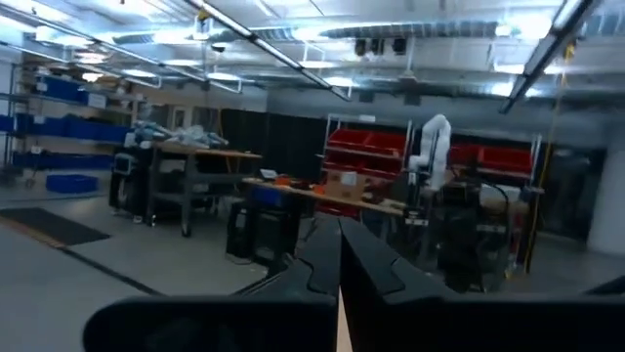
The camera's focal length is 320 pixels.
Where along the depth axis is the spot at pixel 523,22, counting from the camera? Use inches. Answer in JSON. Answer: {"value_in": 127.4}
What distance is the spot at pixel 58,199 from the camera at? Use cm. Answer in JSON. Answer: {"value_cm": 403.8}
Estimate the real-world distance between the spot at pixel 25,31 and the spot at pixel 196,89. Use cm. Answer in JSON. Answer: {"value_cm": 233.0}
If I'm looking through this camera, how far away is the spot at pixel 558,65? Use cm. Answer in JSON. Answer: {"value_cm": 374.3}
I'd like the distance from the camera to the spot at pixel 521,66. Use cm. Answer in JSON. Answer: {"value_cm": 379.5}
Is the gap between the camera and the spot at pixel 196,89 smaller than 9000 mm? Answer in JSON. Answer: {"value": true}
